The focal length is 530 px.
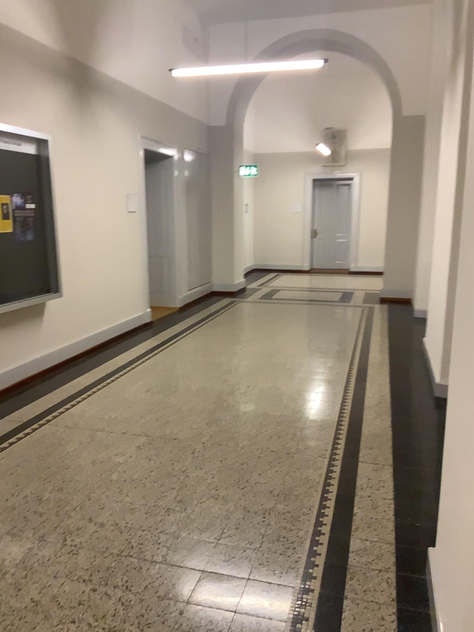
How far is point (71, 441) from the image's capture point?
348 centimetres

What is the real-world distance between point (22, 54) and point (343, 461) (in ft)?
13.4

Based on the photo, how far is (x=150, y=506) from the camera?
2.73 metres

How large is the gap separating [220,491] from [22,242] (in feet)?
9.21

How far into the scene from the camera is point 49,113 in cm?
475

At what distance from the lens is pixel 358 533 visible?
249 centimetres

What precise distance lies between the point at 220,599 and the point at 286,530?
55 cm

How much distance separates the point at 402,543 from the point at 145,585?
1.17 meters

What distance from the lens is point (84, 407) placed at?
13.3 feet

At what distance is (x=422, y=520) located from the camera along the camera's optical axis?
252 centimetres

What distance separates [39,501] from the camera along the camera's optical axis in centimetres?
278

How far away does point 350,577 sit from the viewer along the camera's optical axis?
2193mm

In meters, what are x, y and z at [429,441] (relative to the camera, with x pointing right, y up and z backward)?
(1.27, -0.87, -3.44)

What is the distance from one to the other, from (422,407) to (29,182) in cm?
370

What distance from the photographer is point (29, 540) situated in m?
2.45

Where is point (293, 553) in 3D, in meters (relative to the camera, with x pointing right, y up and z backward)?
(0.26, -1.09, -2.35)

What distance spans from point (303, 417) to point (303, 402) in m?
0.29

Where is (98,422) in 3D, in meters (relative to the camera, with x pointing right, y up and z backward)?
(-0.99, -0.82, -3.79)
